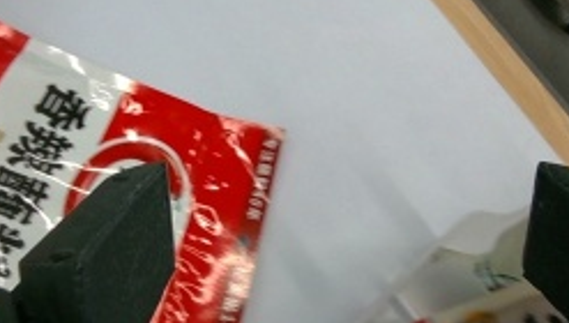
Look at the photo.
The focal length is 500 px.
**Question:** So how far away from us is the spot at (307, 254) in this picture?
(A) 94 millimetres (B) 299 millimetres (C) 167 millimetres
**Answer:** B

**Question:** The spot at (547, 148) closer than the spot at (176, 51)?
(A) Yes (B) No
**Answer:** B

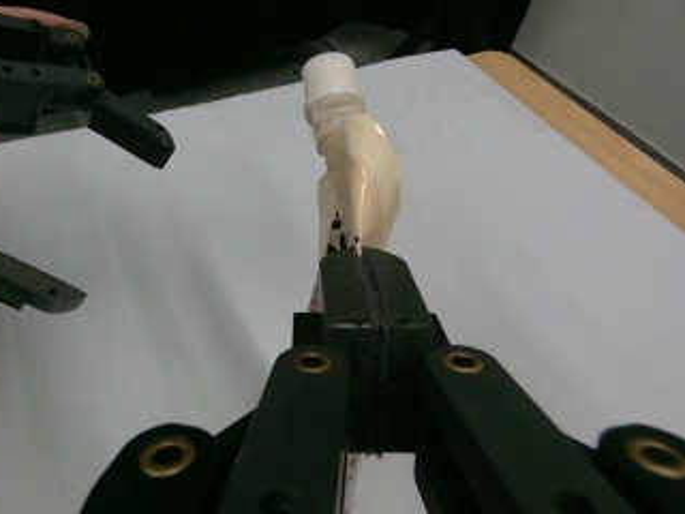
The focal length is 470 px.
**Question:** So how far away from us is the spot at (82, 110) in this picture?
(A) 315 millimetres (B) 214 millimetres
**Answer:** B

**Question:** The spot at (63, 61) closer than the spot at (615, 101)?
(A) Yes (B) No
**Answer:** A

